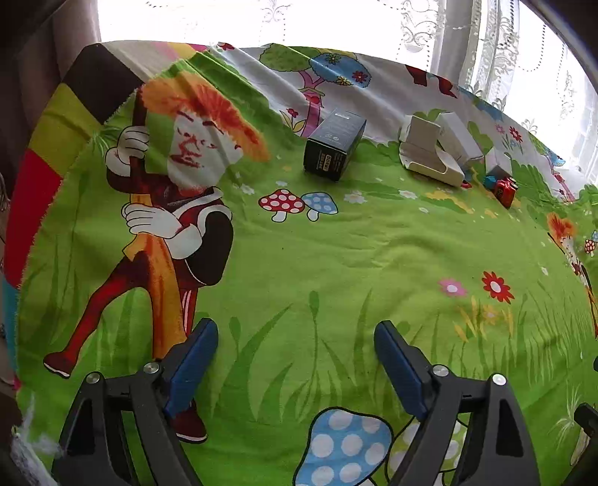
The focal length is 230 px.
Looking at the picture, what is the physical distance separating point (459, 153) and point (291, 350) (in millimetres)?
327

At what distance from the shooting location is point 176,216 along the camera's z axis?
13.5 cm

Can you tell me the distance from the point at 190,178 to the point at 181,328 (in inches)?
4.04

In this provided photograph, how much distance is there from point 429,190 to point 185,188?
0.790ft

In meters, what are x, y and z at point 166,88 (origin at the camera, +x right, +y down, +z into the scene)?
(-0.095, -0.125, 0.115)

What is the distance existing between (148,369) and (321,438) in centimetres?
8.2

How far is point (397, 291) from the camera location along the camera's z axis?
137 mm

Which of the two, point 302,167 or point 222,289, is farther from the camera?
point 302,167

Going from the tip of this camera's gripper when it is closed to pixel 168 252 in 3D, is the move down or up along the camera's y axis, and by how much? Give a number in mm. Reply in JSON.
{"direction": "up", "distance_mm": 38}

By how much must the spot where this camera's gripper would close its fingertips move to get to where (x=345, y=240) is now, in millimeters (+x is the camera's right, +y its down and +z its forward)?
(37, -47, 33)

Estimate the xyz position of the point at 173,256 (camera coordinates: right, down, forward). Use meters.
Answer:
(-0.071, -0.001, 0.121)

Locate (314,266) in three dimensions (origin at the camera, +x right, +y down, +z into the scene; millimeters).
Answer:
(13, 6, 148)

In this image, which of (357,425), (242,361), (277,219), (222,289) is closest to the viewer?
(357,425)

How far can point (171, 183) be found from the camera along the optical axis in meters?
0.138

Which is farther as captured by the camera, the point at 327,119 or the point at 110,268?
the point at 327,119

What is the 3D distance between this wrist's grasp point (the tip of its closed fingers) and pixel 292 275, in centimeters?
2.7

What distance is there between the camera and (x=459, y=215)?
0.639ft

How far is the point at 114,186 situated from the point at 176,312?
8.8 centimetres

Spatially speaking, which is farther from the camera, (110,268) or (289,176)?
(289,176)

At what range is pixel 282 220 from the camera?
0.175m

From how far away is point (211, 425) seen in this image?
86 millimetres

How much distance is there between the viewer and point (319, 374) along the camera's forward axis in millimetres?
106

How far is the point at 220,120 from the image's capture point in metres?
0.161

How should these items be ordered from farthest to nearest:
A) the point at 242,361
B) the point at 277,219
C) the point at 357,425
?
1. the point at 277,219
2. the point at 242,361
3. the point at 357,425

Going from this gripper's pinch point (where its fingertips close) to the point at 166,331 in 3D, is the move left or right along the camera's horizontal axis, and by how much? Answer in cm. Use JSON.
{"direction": "left", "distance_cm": 7.0}

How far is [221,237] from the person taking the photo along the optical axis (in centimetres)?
15.6

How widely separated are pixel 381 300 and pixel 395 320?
16mm
